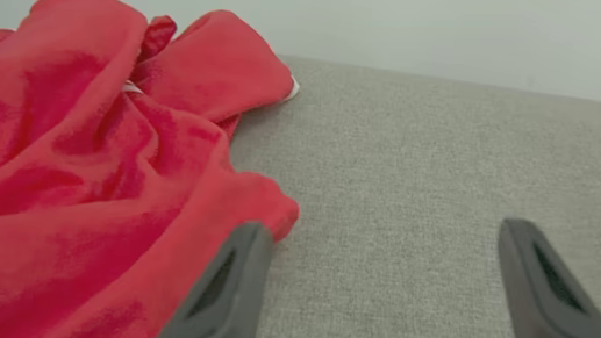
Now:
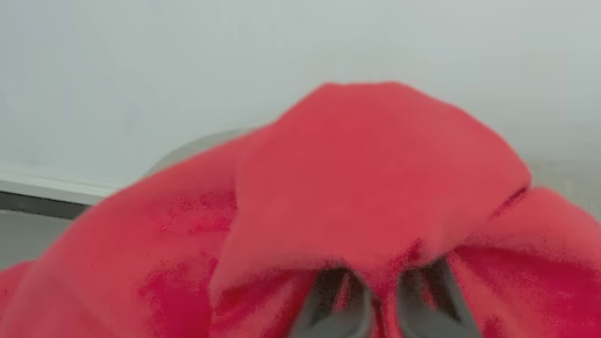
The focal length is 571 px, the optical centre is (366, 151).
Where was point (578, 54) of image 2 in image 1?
out of view
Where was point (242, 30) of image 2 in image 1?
out of view
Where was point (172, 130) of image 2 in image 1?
out of view
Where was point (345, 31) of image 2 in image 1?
out of view
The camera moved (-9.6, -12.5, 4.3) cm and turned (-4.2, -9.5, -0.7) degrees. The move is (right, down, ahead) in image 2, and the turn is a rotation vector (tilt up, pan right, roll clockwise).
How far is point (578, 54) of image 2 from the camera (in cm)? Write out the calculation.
Same point in image 1: out of view, so can't triangulate
Estimated depth ≈ 50.8 cm
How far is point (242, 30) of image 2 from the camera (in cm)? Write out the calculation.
Same point in image 1: out of view, so can't triangulate
Estimated depth ≈ 54.6 cm
